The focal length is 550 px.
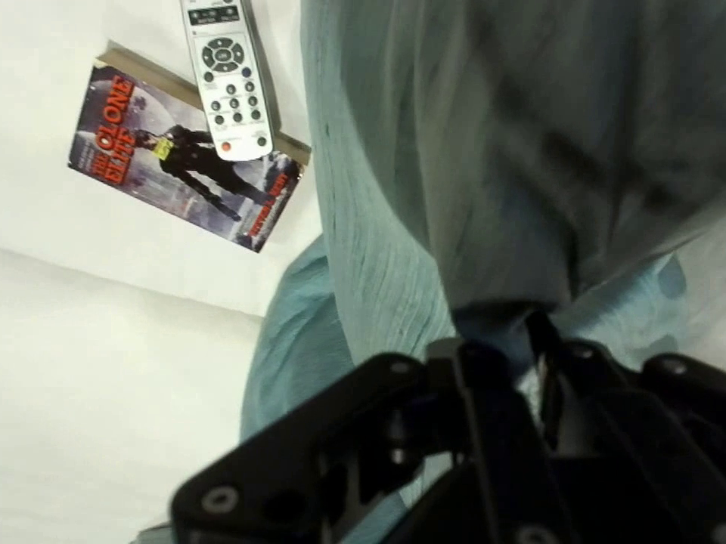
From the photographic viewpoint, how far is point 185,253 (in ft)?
1.856

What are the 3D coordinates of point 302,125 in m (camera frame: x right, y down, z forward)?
(-0.050, -0.124, 0.473)

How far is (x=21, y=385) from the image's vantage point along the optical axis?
0.702m

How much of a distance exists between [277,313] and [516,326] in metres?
0.435

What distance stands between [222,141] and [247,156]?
0.022m

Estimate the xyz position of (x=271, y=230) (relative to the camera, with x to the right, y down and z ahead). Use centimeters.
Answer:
(-8.2, -3.7, 50.9)

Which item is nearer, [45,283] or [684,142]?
[684,142]

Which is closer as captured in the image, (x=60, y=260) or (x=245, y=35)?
(x=245, y=35)

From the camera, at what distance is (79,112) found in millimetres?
446

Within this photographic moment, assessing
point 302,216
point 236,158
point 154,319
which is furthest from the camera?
point 154,319

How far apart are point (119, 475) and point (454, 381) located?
826 millimetres

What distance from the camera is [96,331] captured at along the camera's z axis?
63.9 cm

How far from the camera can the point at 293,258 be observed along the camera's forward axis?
560 millimetres

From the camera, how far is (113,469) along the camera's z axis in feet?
2.624

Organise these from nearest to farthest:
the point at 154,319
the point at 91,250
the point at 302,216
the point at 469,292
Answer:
the point at 469,292 < the point at 302,216 < the point at 91,250 < the point at 154,319

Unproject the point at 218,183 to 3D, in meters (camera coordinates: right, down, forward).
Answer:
(-0.122, -0.075, 0.481)

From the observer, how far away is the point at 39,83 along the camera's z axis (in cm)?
46.5

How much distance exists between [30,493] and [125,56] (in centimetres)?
71.2

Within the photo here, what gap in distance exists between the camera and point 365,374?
118mm

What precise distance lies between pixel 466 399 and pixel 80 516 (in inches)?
38.24

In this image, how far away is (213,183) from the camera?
0.481 m

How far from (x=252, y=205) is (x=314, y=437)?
41.4cm

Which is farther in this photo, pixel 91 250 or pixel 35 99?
pixel 91 250
